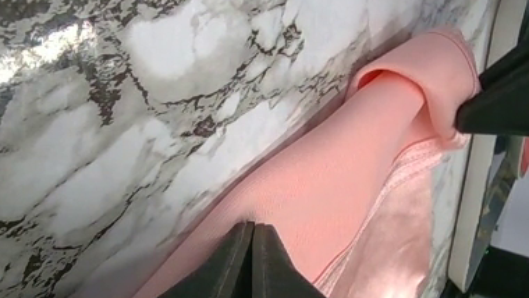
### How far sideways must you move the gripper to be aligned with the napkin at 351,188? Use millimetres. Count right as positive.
35

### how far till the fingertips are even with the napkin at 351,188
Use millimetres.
37

